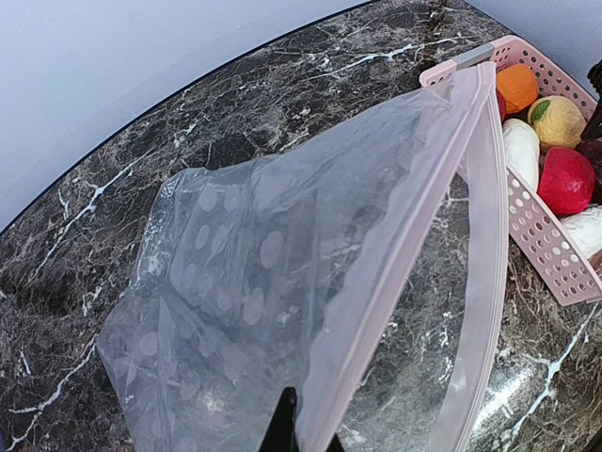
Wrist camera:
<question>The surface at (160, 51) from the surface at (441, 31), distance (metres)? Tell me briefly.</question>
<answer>Around 0.46 m.</answer>
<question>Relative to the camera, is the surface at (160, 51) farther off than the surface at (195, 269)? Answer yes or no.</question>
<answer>yes</answer>
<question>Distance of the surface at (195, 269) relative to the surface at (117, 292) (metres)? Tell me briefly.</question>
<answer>About 0.12 m, straight-line.</answer>
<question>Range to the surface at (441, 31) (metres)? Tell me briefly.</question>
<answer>The camera is 0.44 m from the surface at (441, 31).</answer>
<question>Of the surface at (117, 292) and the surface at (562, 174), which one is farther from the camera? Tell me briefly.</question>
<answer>The surface at (117, 292) is farther.</answer>
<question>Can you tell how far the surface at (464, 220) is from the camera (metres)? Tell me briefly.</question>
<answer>Close to 0.31 m.</answer>
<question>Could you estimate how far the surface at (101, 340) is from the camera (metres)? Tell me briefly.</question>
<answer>0.32 m, roughly.</answer>
